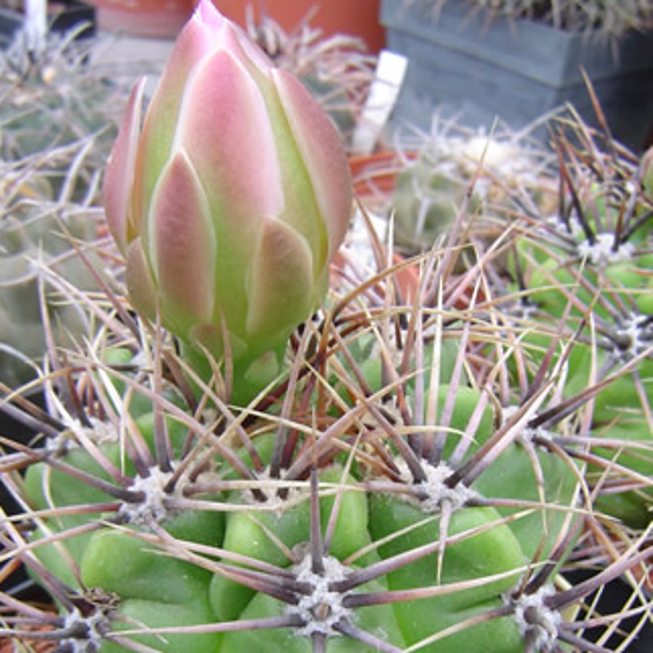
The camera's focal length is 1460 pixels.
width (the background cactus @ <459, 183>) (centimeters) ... 4.5
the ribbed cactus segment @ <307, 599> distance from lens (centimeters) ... 17.6
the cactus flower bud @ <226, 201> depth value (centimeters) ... 16.9
